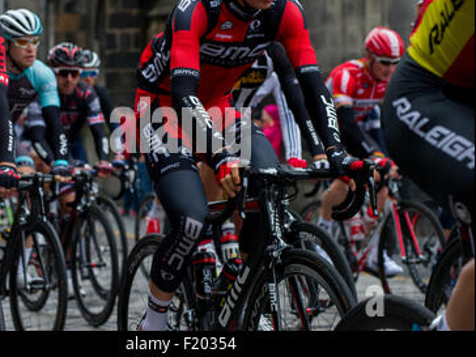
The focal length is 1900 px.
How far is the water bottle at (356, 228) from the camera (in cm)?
1682.8
